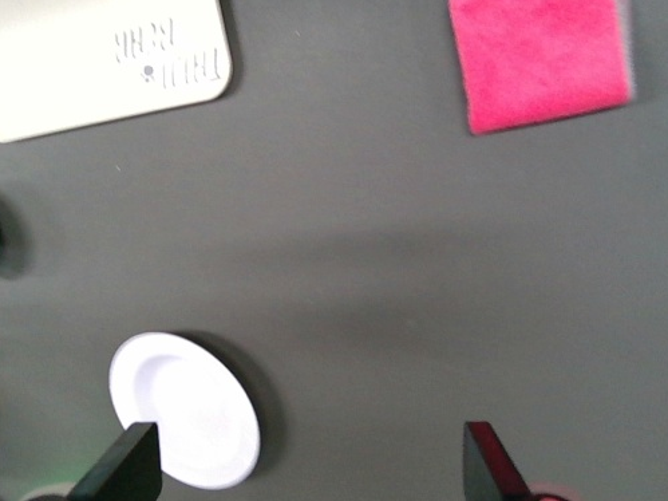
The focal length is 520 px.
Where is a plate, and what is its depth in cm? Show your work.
Position in the image: (166, 382)
Edges: (125, 342), (247, 477)
Size in the image = √((247 - 125)² + (477 - 342)²) = 182 px
Real size ≈ 22.5 cm
Distance = focal length × real size / size in the image = 520 × 22.5 / 182 = 64.3 cm
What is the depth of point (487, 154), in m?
0.447
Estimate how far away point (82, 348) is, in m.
0.724
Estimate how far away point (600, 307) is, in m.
0.452
